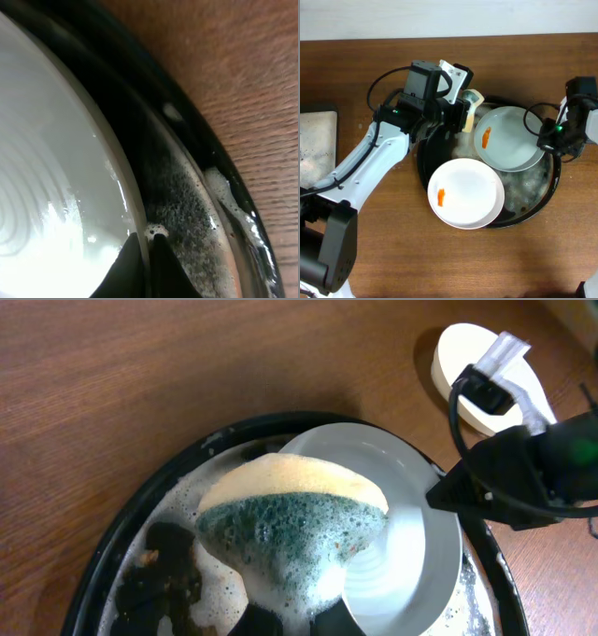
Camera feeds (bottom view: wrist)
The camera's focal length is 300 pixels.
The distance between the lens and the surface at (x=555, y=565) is 349 mm.
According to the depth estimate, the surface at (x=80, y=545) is 208 mm from the camera.
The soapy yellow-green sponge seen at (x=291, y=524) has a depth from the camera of 79 mm.
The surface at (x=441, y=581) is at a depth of 265 mm.
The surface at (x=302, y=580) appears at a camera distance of 75 mm.
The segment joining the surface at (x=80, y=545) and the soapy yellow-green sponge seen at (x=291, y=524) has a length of 201 mm.
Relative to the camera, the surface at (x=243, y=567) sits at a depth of 81 mm.
